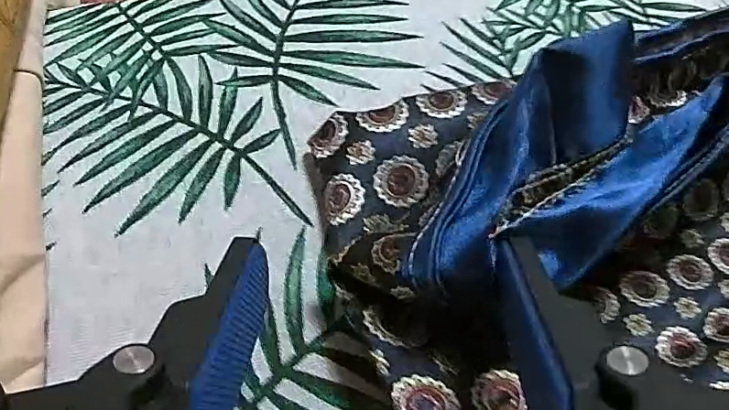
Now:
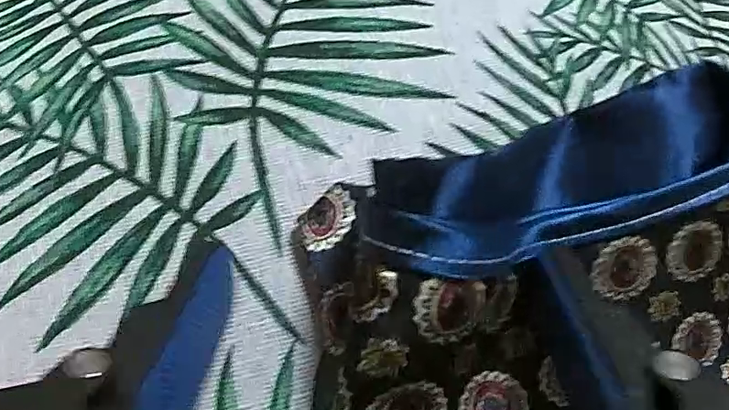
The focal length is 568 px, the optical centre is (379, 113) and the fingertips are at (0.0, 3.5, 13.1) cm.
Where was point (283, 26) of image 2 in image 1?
[294, 21]
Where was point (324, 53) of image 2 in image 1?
[325, 38]
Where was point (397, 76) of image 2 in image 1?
[381, 53]
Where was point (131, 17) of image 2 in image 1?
[180, 17]
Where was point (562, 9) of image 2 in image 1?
[514, 4]
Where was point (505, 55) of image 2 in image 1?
[464, 38]
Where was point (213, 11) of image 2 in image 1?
[242, 12]
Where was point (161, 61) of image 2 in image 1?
[205, 46]
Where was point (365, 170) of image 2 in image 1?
[356, 109]
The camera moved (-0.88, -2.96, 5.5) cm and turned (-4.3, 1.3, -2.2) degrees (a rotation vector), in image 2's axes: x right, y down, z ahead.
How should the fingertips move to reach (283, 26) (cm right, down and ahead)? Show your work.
Match in image 1: (294, 21)
Lens distortion: small
Corrected for the turn = (294, 21) rotated by (4.3, -1.3, 2.2) degrees = (284, -27)
Disparity in y = -27 - 26 = -53 px
Pixels from centre = -27 - 113 = -140 px
Depth = (focal length * move down - pixels from centre * move ahead) / disparity = (568 * (-2.96) - (-140) * 5.5) / (-53) = (-1681.28 - (-770)) / (-53) = -911.28 / (-53) = 17.2 cm
Right of the camera = (x - centre x) * depth / focal length = (283 - 379) * 17.2 / 568 = -2.9 cm
Down from the camera = (y - centre y) * depth / focal length = (26 - 113) * 17.2 / 568 = -2.6 cm
Offset = (right, down, depth) - fingertips = (-2.9, -2.6, 17.2) - (0.0, 3.5, 13.1) = (-2.9, -6.1, 4.1) cm
Would the fingertips close on that exact spot? no
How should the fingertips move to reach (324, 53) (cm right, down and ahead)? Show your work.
Match in image 1: (325, 38)
Lens distortion: small
Corrected for the turn = (325, 38) rotated by (4.3, -1.3, 2.2) degrees = (315, -8)
Disparity in y = -8 - 53 = -61 px
Pixels from centre = -8 - 113 = -121 px
Depth = (focal length * move down - pixels from centre * move ahead) / disparity = (568 * (-2.96) - (-121) * 5.5) / (-61) = (-1681.28 - (-665.5)) / (-61) = -1015.78 / (-61) = 16.7 cm
Right of the camera = (x - centre x) * depth / focal length = (324 - 379) * 16.7 / 568 = -1.6 cm
Down from the camera = (y - centre y) * depth / focal length = (53 - 113) * 16.7 / 568 = -1.8 cm
Offset = (right, down, depth) - fingertips = (-1.6, -1.8, 16.7) - (0.0, 3.5, 13.1) = (-1.6, -5.3, 3.6) cm
Would the fingertips close on that exact spot? no
